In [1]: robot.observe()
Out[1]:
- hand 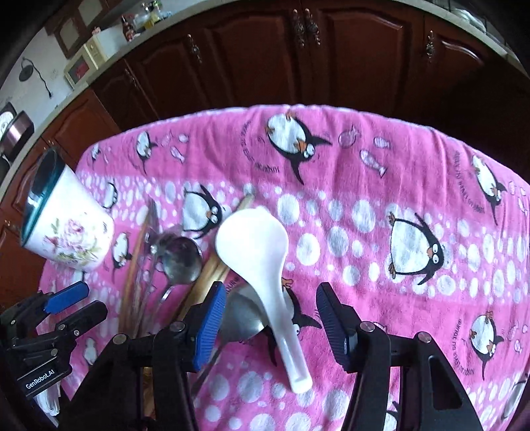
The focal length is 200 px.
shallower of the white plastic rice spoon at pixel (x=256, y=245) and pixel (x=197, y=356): Pixel (x=197, y=356)
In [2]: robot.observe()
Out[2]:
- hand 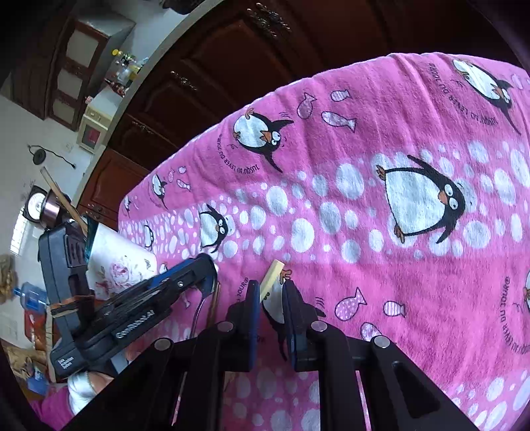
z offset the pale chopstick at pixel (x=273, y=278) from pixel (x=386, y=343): 0.08m
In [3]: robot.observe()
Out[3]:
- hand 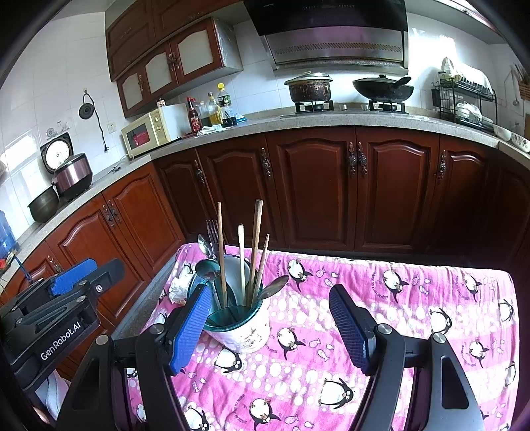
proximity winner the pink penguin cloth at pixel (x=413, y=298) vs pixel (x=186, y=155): The pink penguin cloth at pixel (x=413, y=298)
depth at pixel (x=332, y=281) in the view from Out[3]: 0.37m
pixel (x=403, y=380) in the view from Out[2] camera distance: 0.05m
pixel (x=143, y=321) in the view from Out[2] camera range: 0.11m
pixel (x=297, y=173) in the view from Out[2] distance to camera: 0.15m
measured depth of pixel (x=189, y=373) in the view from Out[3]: 0.29m
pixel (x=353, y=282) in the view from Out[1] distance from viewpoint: 0.13m
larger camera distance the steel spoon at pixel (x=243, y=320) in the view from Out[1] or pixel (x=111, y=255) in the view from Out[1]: Pixel (x=111, y=255) in the view from Out[1]
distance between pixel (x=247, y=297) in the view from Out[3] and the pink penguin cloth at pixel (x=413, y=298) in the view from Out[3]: 0.30m
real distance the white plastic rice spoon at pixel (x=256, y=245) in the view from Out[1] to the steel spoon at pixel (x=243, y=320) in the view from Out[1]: 0.06m
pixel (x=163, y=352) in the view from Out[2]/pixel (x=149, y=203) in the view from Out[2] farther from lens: Pixel (x=149, y=203) in the view from Out[2]
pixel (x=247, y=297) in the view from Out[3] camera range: 0.31m
